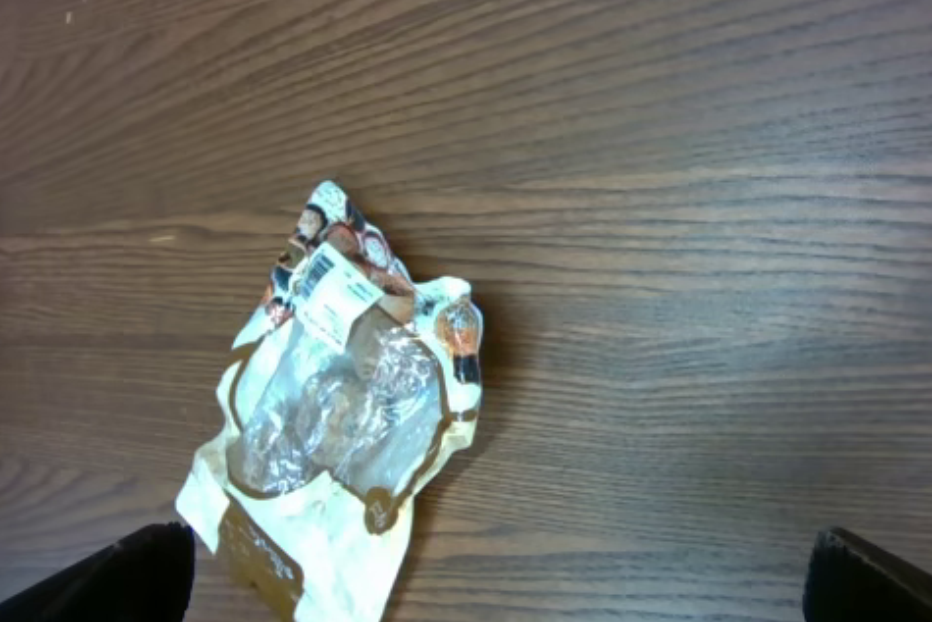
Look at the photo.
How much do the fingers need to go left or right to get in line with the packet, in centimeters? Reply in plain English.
The lateral shift required before the jaws line up with the packet is 7.0 cm to the left.

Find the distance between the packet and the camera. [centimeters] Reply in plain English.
The depth at the packet is 30.3 cm.

